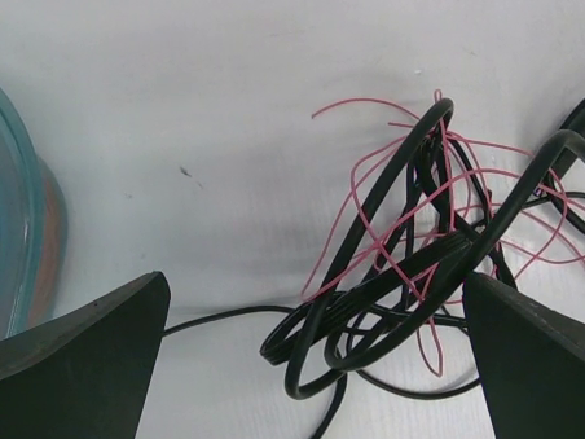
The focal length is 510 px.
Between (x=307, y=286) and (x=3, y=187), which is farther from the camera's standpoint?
(x=307, y=286)

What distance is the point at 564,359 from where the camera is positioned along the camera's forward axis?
86 mm

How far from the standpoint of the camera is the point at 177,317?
279mm

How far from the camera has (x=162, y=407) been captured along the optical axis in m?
0.280

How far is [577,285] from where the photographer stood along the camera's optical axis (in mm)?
258

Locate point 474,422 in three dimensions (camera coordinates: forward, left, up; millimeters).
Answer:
(264, -97, -109)

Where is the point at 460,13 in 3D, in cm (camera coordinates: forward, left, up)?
(26.3, -8.8, 10.8)

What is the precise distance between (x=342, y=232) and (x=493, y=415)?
15.4 cm

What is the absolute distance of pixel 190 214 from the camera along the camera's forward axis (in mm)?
277

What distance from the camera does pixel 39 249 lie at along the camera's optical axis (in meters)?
0.202

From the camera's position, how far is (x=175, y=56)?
278 millimetres

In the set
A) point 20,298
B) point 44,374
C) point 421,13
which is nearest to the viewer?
point 44,374

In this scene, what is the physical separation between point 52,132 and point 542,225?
26.9cm

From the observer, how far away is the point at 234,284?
0.904 ft

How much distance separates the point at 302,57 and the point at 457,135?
0.092 meters

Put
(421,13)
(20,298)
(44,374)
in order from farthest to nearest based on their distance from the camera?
1. (421,13)
2. (20,298)
3. (44,374)

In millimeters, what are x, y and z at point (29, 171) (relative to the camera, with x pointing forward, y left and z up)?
(201, 102, 19)

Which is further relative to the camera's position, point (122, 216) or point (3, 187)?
point (122, 216)

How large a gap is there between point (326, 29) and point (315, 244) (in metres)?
0.114

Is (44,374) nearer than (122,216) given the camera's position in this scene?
Yes

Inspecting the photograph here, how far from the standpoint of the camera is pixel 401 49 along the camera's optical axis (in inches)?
10.49

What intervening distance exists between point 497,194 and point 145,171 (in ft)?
0.619

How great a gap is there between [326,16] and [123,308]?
20.6cm
